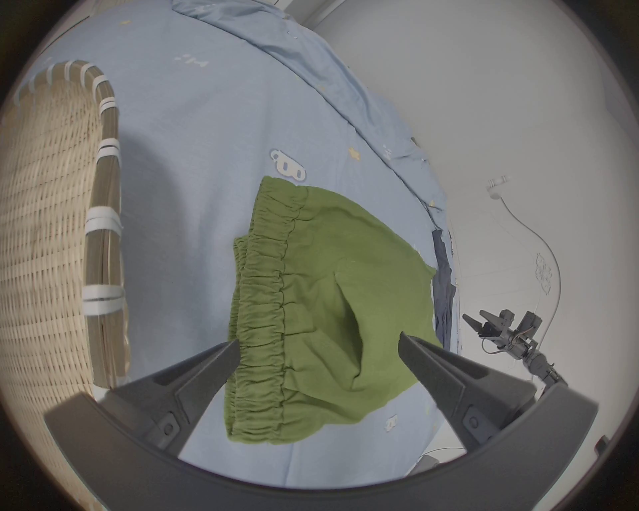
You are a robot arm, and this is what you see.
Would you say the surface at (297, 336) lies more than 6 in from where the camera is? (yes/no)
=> no
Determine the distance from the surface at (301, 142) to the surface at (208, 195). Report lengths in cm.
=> My estimate is 15.8 cm.
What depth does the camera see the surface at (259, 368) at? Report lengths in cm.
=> 8.9 cm from the camera.
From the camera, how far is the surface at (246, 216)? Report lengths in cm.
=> 14.5 cm or so.
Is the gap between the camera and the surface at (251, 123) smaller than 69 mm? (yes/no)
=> no
